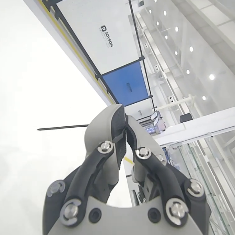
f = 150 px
Estimate depth: the point at 85,58.
Answer: 8.1 ft
How far does the camera sit from the point at 154,87?
Answer: 17.1 ft
Work out how far the point at 53,212 is from the camera's viewpoint.
Answer: 0.2 ft
Distance of the point at 225,136 from the lens?
Answer: 14.2 ft
Which one is more in the foreground, the point at 95,176 or the point at 148,60?
Answer: the point at 95,176
